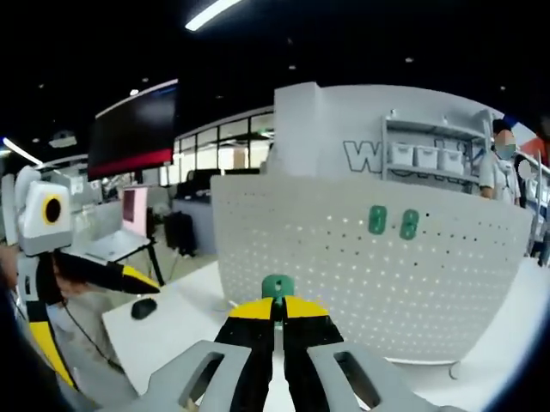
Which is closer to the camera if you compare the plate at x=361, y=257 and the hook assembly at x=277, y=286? the hook assembly
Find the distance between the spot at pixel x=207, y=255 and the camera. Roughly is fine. 246cm
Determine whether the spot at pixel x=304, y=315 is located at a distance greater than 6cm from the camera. yes
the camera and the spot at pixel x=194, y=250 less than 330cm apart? yes
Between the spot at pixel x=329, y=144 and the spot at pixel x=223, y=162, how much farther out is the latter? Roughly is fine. 182cm
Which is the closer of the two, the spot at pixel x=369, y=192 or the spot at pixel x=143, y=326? the spot at pixel x=369, y=192
